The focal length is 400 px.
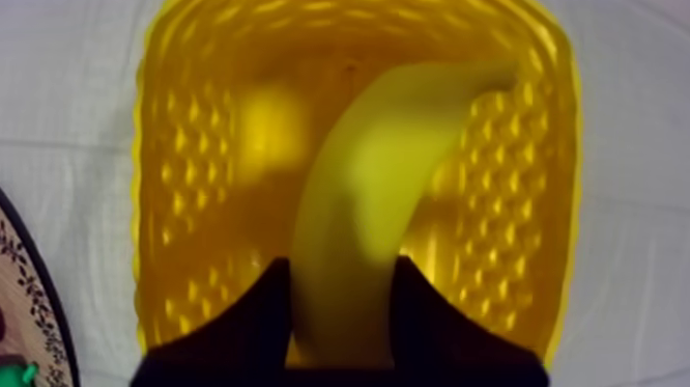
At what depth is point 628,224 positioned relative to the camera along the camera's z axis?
27.3 cm

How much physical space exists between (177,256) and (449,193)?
161 mm

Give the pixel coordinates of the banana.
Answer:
(360,206)

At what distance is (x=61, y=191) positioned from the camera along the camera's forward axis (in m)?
0.223

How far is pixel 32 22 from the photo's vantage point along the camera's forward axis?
0.696 feet

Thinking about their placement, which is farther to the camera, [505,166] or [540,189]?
[505,166]

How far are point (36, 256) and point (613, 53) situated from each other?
46.8 centimetres

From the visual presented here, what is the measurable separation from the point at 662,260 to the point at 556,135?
24.3cm

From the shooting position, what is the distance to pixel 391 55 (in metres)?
0.227

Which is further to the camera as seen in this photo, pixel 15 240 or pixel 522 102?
pixel 15 240

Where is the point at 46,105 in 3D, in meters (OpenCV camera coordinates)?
(-0.208, -0.061, 0.218)

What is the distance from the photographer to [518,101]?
18.7cm

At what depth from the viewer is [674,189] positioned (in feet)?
0.916

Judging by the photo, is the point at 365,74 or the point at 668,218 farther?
the point at 668,218

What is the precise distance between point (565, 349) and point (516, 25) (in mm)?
251

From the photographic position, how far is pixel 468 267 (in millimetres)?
231

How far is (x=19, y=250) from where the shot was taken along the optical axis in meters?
0.209

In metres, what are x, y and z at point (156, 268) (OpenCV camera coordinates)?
(-0.074, 0.029, 0.145)
